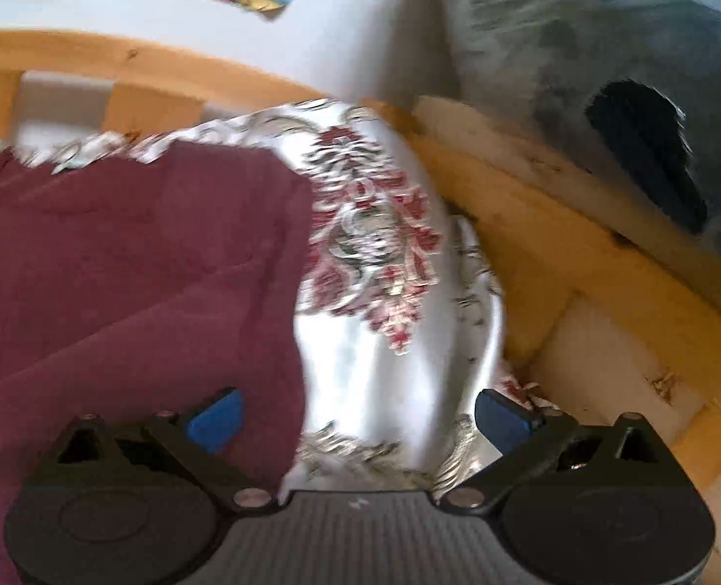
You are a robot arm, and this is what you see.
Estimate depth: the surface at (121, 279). roughly 18 centimetres
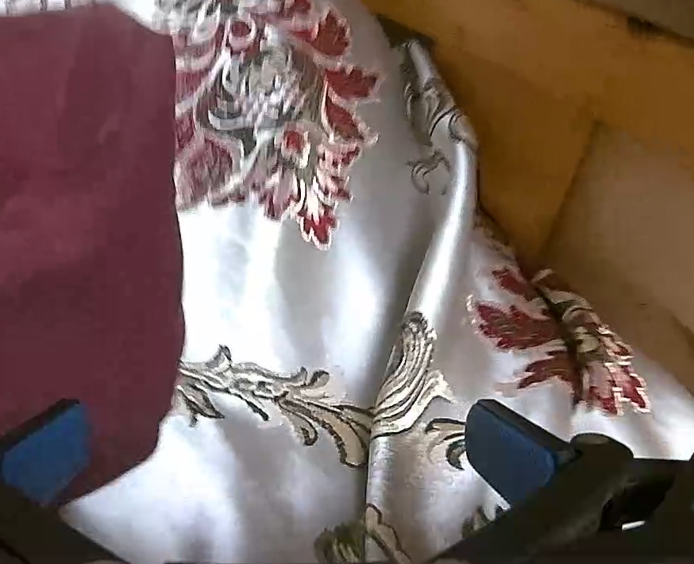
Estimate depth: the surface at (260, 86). roughly 27 centimetres
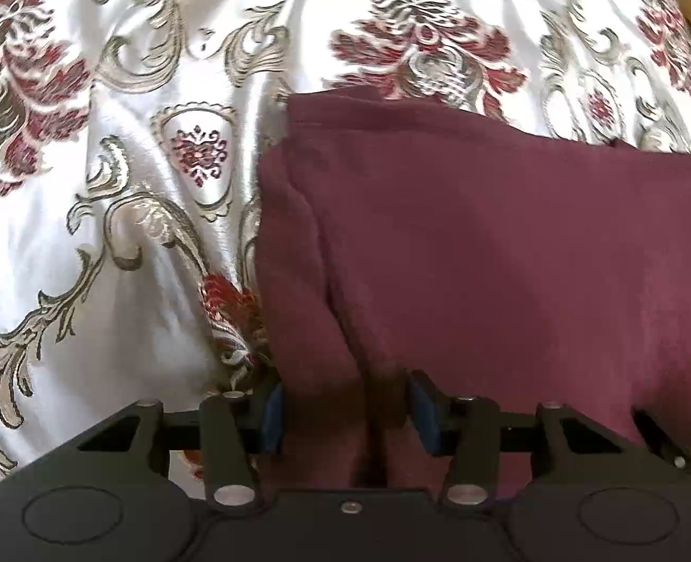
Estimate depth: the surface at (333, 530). roughly 5 centimetres
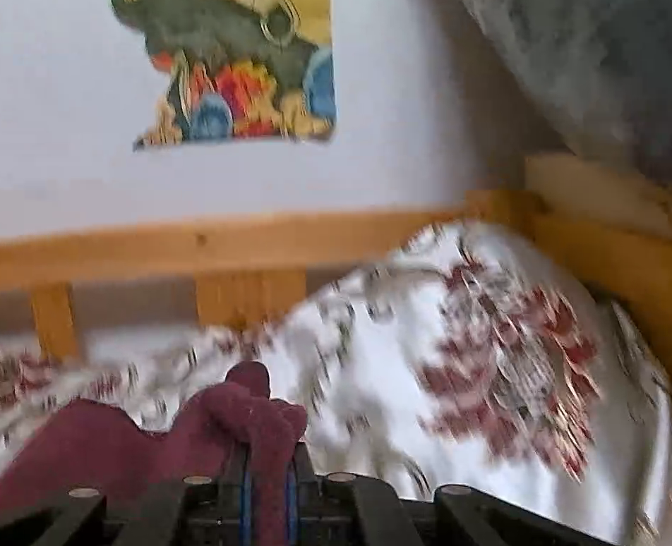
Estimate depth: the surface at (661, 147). roughly 29 centimetres
